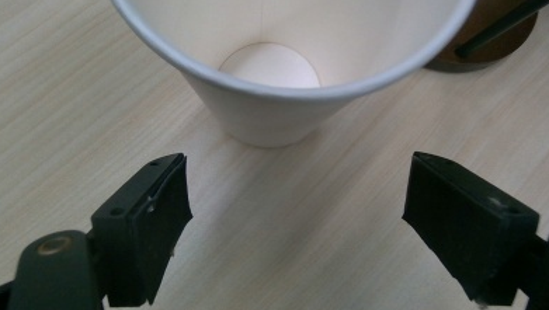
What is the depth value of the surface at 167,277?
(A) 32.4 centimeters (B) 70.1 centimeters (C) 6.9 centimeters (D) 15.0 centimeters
D
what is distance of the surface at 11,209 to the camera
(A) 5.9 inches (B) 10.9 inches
A
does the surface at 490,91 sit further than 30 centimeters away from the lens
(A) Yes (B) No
B
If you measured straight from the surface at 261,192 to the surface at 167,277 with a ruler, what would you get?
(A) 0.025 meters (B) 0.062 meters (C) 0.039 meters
B
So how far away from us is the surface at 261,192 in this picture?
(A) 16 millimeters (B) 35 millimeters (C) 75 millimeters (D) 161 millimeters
D
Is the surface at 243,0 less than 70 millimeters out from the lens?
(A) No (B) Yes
A
